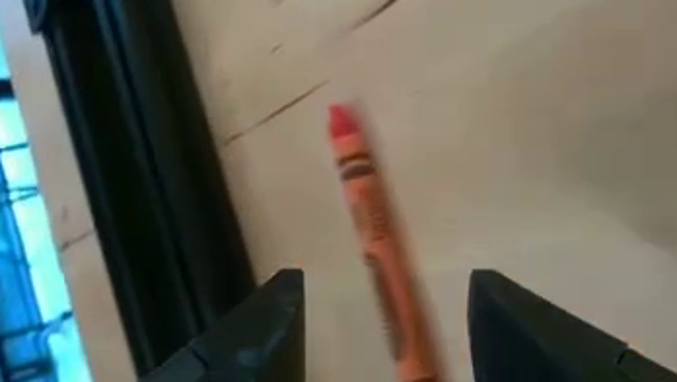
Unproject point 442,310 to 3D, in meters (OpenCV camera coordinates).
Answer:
(0.026, 0.030, 0.158)

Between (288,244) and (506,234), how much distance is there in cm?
7.9

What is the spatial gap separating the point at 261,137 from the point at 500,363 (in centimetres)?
12.7

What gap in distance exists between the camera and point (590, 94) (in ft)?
0.399

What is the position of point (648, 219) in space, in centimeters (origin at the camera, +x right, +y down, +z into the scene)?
(5.8, 0.5, 11.7)

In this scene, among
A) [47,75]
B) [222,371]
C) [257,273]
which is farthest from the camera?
[47,75]

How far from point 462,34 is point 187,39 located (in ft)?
0.374

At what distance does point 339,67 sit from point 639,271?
89mm

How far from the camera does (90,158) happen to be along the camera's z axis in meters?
0.248

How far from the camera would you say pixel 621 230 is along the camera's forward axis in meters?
0.122

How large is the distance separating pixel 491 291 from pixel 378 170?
0.076m

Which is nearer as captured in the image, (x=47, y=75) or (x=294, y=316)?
(x=294, y=316)

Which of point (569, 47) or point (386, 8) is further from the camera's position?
point (386, 8)

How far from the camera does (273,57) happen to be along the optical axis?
7.39 inches

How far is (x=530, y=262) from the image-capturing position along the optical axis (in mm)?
137

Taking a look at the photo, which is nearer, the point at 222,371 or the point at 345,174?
the point at 222,371

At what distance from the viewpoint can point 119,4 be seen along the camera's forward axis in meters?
0.219

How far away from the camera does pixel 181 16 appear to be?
8.66 inches

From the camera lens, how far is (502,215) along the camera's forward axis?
0.140m

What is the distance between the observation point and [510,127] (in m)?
0.135

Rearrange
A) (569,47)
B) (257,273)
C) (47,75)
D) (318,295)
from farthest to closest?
(47,75)
(257,273)
(318,295)
(569,47)

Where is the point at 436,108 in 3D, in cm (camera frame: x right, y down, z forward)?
(2.3, -1.9, 14.8)

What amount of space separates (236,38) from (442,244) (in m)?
0.096
